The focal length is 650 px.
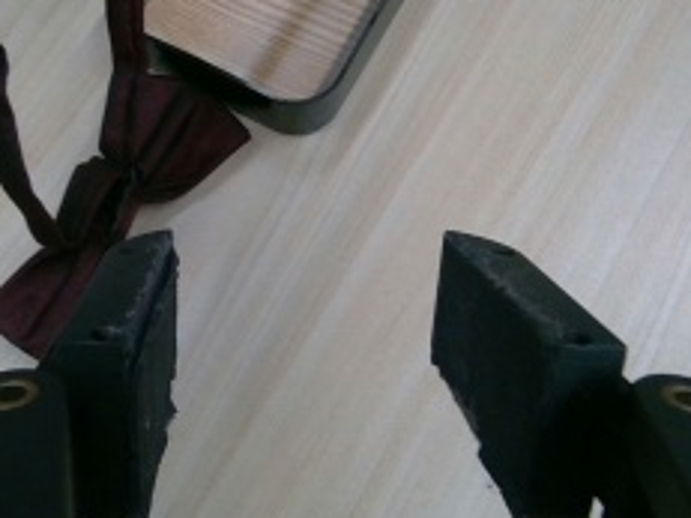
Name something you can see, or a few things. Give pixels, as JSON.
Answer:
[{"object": "bow tie", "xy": [118, 184]}]

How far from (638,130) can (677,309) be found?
0.070 metres

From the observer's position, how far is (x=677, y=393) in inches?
2.93

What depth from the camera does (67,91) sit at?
259mm

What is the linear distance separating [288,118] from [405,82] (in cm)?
5.4

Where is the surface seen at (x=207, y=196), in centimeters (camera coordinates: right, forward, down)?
(-5.5, 25.2, -2.5)

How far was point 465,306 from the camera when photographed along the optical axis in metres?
0.098

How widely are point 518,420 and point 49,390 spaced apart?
0.055 m

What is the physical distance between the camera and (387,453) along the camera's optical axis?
0.235m

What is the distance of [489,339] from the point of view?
0.296 feet

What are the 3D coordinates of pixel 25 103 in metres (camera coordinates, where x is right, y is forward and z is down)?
(-0.135, 0.257, -0.066)

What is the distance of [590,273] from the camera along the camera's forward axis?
0.835ft

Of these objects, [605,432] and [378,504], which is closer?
[605,432]

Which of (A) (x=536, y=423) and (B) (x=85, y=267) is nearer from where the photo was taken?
(A) (x=536, y=423)

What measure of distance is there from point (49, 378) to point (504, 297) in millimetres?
56

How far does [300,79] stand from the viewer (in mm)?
257

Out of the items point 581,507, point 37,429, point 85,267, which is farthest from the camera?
point 85,267

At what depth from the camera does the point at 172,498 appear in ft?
0.744
